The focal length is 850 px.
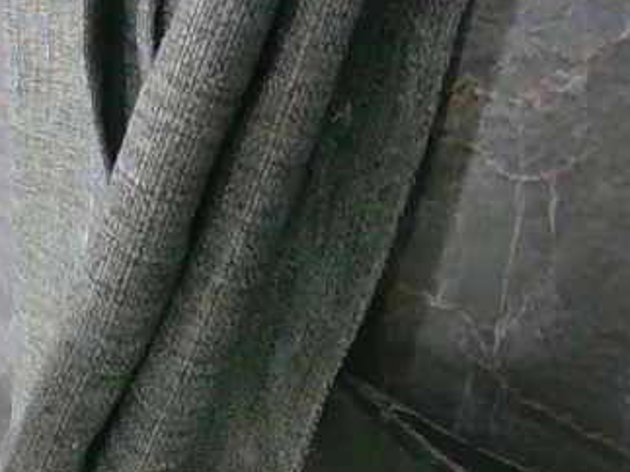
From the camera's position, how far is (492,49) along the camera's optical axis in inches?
4.93

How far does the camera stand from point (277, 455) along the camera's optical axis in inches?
5.71

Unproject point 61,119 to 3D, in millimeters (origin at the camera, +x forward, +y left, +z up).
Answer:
(209, 64, 30)

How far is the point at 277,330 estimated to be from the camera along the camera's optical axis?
14.2cm

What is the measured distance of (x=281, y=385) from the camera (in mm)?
143

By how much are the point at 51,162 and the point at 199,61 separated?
0.120 meters

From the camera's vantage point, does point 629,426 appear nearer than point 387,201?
Yes

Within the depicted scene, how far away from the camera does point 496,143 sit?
0.126 m

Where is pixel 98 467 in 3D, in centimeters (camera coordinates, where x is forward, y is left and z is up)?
(13.3, 3.5, -3.8)

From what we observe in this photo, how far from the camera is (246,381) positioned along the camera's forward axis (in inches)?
5.73

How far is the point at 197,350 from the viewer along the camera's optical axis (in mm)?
123

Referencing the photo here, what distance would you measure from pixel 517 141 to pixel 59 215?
13.5 centimetres

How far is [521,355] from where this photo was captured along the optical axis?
0.412ft

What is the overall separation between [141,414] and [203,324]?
18 mm

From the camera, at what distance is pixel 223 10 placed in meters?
0.110

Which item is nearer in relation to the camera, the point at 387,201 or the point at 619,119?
the point at 619,119

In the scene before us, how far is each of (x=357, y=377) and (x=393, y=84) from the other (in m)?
0.052

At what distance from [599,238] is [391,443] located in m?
0.036

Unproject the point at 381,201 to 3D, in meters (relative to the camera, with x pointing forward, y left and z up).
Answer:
(0.135, -0.009, 0.005)
